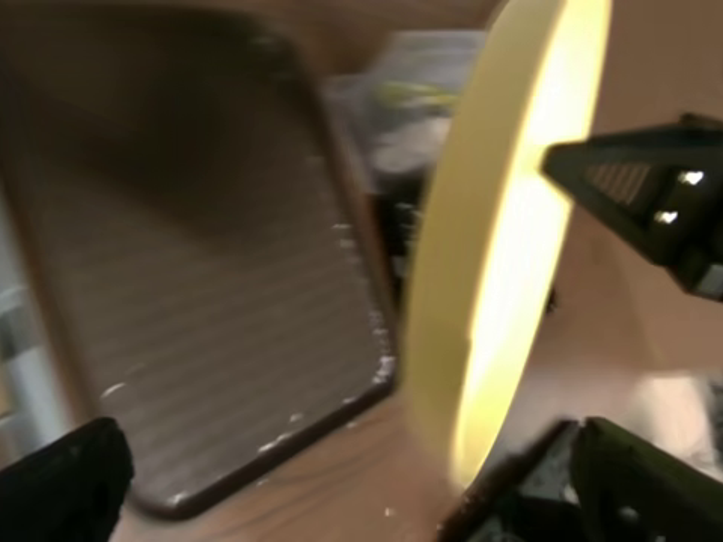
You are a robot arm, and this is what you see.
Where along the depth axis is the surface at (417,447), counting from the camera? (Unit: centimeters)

51.4 centimeters

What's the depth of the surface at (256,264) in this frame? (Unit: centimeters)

43.7 centimeters

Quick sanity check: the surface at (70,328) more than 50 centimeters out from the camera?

No

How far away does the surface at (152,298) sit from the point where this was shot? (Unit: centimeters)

37.1 centimeters

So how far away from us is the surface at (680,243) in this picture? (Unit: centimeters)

24.4 centimeters

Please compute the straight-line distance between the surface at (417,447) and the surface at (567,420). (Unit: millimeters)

299 millimeters

